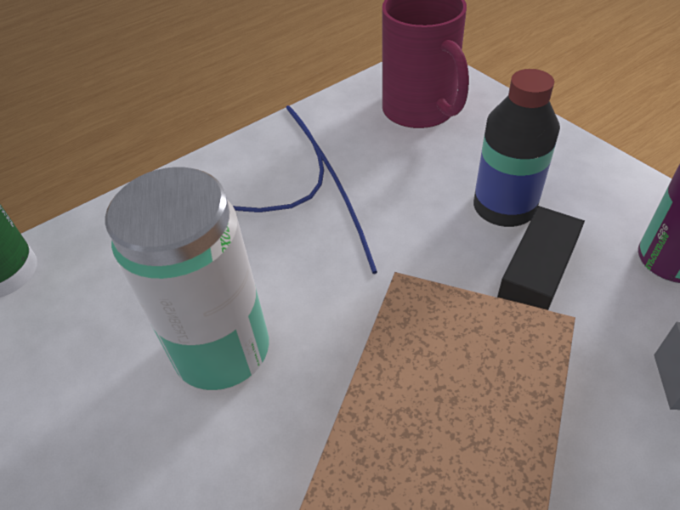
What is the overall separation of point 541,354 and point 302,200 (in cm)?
24.8

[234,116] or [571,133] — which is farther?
[234,116]

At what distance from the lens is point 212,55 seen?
2159mm

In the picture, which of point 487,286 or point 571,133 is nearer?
point 487,286

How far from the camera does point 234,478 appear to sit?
0.37 m

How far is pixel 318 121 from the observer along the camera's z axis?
604mm

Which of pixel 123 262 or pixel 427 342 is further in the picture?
pixel 427 342

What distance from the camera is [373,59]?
6.823 ft

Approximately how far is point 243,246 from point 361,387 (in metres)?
0.12

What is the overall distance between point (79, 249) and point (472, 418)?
1.170 ft

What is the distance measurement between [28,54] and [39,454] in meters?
2.29

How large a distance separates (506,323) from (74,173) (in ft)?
5.47

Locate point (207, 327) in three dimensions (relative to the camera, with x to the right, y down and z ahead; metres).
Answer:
(-0.079, 0.043, 0.347)

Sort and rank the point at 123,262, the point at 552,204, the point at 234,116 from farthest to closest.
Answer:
1. the point at 234,116
2. the point at 552,204
3. the point at 123,262

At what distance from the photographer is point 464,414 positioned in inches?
13.90

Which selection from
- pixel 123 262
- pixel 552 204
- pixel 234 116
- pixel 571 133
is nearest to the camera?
pixel 123 262

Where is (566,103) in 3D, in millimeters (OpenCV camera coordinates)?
(721, -483, 1852)

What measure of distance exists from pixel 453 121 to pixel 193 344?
0.36m

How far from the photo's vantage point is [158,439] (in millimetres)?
386

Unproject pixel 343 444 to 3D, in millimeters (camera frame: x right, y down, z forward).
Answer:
(2, 113, 345)

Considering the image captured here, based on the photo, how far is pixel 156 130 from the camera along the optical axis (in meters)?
1.88

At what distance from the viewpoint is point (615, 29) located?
2.13 metres

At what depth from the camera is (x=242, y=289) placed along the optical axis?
0.35 m
